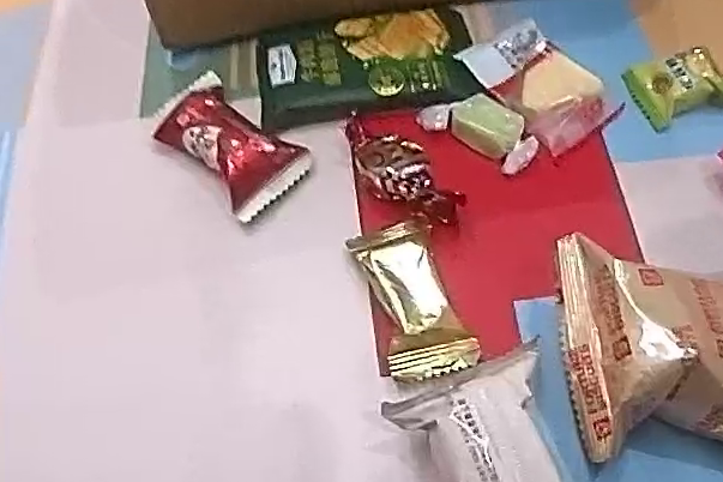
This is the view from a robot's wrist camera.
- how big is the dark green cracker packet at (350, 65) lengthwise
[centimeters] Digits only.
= 8.1
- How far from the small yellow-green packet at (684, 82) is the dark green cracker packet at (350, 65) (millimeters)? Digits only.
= 131
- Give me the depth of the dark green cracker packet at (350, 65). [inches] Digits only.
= 10.8
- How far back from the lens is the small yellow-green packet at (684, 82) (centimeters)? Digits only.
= 26.9
